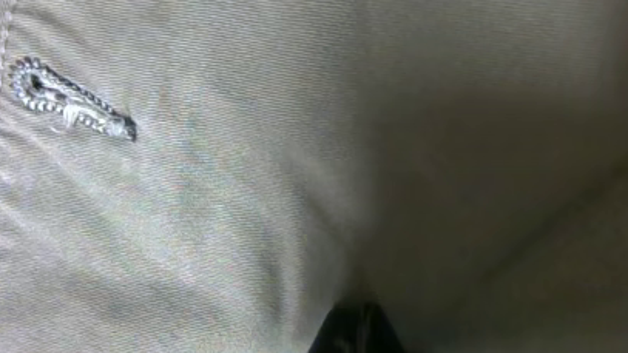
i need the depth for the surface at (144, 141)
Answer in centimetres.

10.0 cm.

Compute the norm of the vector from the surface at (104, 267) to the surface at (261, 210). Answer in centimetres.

3.9 cm.

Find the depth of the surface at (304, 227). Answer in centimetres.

9.5 cm.

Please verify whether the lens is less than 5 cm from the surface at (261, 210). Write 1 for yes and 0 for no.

0

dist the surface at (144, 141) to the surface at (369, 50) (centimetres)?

4.7 cm.

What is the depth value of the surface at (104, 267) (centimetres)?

11.0 cm.

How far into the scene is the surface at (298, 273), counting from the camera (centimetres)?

9.7 cm.

